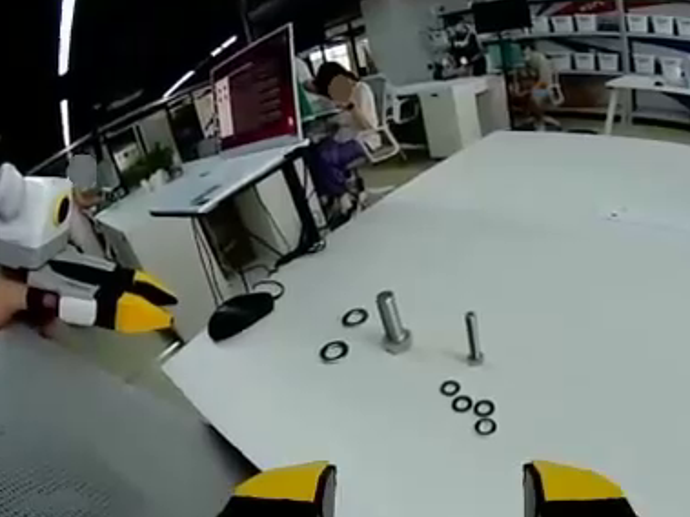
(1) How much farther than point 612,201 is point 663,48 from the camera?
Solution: 2.93 m.
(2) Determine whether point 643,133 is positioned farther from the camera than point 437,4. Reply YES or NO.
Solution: NO.
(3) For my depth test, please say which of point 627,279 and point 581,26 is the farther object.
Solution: Point 581,26.
